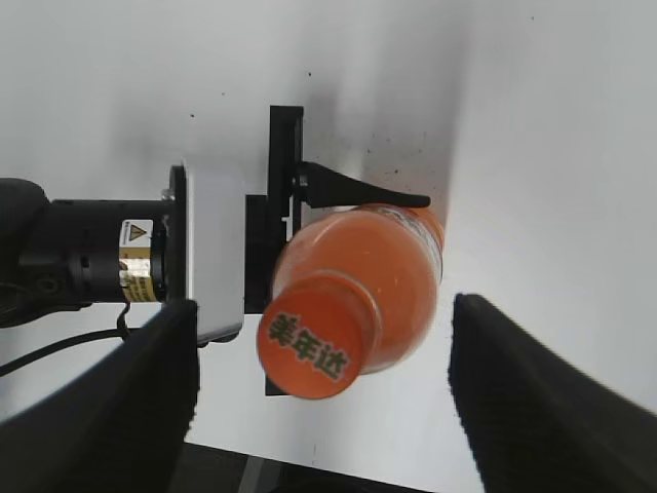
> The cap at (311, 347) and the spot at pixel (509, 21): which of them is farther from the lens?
The spot at pixel (509, 21).
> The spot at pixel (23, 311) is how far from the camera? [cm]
Maybe 25.2cm.
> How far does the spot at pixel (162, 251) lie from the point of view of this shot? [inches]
10.0in from the camera.
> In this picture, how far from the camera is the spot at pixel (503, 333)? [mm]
Depth: 96mm.
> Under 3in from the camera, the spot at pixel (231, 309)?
No
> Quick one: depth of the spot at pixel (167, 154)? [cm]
Roughly 40.4cm from the viewpoint.
